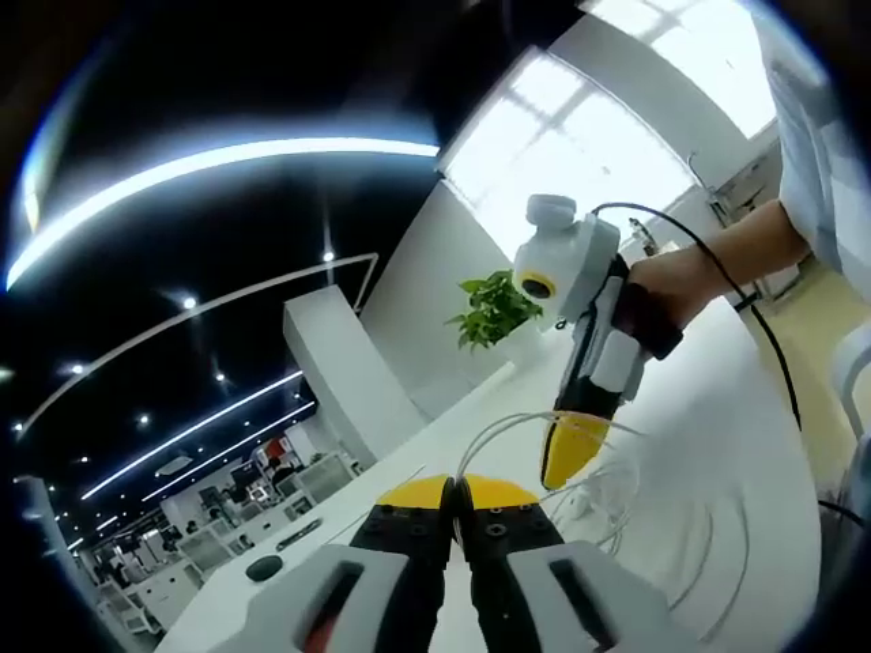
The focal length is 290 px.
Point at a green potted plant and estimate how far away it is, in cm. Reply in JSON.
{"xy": [500, 309], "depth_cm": 91.5}
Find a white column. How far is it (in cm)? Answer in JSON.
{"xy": [373, 415], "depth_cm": 275.5}
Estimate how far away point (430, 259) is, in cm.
314.2
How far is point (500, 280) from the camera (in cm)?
94.6
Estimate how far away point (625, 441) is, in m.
0.185
